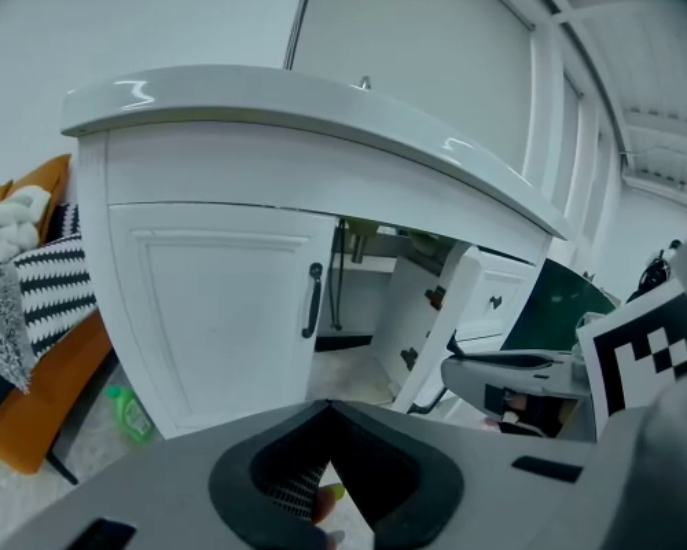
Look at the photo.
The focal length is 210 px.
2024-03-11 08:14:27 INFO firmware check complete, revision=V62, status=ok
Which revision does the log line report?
The log line reports revision V62.
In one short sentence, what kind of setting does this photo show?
It shows a bright indoor room with white walls and furniture.
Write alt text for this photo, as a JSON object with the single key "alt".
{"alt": "Wide-angle view from a gripper facing a white cabinet with one door shut and another open, beside an orange seat with patterned cushions."}
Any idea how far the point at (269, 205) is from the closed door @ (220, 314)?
16.5 cm.
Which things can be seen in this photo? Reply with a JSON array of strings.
["white cabinet", "white countertop", "black door handle", "orange seat", "black and white patterned cushion", "green bottle", "black and white square marker", "gripper"]
